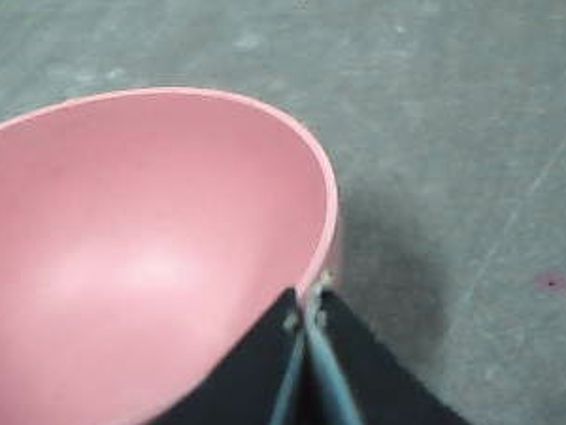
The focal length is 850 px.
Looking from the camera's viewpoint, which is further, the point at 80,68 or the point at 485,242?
the point at 80,68

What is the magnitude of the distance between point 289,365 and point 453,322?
187 millimetres

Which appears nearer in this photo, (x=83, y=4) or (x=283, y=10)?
(x=283, y=10)

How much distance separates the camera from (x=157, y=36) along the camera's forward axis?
1.603 feet

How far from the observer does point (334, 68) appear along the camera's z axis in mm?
424

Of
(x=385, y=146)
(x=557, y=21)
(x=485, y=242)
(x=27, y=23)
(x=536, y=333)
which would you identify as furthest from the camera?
(x=27, y=23)

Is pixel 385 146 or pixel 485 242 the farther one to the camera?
pixel 385 146

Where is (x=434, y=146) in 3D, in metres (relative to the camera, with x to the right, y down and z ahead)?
(0.065, -0.028, 0.359)

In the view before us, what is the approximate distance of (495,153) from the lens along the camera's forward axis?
0.347m

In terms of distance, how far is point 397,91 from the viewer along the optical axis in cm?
39.8

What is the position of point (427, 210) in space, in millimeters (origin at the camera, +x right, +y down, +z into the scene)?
(56, -1, 328)

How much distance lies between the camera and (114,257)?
286mm

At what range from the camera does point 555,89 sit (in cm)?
37.7

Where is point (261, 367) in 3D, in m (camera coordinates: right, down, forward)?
(-0.003, 0.018, 0.103)

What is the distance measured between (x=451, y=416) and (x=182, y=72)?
37.6 centimetres

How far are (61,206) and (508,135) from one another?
7.32 inches

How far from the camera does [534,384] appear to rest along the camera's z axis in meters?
0.259

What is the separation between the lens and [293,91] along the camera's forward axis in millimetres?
415

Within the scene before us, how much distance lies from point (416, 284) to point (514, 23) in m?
0.193

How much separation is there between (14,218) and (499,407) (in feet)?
0.524

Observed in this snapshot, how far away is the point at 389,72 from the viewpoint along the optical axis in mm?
412

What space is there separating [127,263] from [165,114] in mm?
52

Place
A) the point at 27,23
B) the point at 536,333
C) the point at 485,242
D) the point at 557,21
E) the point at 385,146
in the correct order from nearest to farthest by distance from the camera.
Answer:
the point at 536,333
the point at 485,242
the point at 385,146
the point at 557,21
the point at 27,23
